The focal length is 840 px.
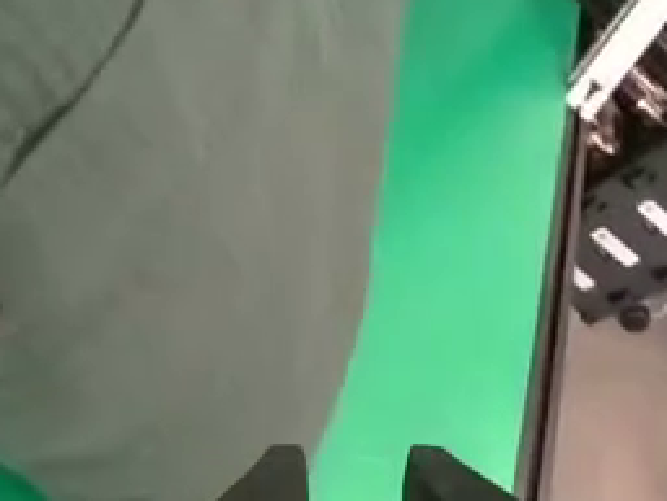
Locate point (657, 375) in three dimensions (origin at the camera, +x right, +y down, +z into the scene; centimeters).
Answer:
(77.1, 30.3, 207.0)

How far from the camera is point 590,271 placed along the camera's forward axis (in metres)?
0.72

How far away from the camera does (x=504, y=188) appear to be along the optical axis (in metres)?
0.43

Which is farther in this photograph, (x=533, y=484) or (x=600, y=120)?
(x=600, y=120)

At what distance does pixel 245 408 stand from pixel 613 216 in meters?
0.51

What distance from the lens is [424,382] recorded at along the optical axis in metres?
0.33

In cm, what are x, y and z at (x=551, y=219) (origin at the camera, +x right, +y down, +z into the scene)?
(11.0, -1.5, 44.6)

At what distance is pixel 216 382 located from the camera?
8.41 inches

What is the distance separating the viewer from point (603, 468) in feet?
5.86

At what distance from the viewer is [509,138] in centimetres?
45.7

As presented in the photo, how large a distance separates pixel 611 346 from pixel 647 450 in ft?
0.81

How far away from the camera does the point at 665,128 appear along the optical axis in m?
0.62

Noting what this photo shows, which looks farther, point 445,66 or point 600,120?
point 600,120

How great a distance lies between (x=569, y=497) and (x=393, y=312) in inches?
58.56

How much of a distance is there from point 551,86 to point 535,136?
51mm

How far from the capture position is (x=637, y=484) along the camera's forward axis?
183.3 centimetres

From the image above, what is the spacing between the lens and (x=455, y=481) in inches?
3.61

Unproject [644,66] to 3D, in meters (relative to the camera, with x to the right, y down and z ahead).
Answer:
(0.209, -0.123, 0.606)

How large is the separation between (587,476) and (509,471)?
152.2cm

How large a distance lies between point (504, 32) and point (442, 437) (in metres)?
0.28
